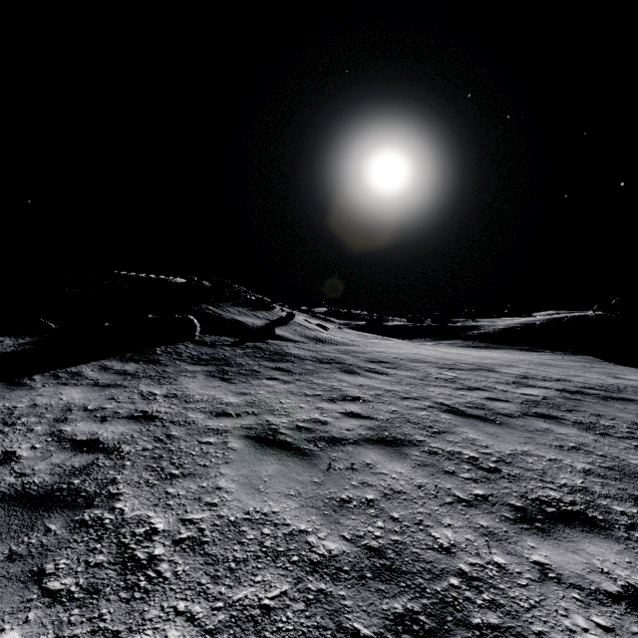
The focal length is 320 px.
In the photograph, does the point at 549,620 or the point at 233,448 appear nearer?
the point at 549,620

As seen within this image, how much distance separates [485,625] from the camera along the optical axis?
7.02 feet

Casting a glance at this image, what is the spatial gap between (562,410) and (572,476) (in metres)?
3.76

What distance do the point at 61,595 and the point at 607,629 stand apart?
3.70 m

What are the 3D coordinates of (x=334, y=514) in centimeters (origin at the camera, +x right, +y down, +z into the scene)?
(15, 193, 315)

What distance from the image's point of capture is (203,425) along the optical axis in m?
5.06

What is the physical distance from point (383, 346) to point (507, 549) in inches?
632

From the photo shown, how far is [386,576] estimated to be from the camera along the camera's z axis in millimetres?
2471

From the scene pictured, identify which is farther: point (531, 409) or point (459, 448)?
point (531, 409)

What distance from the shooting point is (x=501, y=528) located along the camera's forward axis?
3.12 metres

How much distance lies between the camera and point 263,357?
430 inches

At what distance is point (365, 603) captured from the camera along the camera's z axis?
2.24 metres

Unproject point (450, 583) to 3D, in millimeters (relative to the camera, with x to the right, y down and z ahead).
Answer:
(1006, 2032, 2449)

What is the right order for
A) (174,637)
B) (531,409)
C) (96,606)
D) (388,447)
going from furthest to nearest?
(531,409)
(388,447)
(96,606)
(174,637)

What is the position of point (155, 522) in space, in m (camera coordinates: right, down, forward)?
(-1.47, 1.83, 2.87)

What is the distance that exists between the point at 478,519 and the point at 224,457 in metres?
2.98

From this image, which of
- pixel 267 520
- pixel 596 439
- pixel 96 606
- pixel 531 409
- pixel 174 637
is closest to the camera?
pixel 174 637

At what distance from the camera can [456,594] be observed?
2359 mm

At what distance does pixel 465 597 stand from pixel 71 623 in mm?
2630

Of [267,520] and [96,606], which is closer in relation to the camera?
[96,606]

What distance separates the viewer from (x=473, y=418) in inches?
250

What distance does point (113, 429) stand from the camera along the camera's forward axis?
469 cm

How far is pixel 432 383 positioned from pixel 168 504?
7881mm
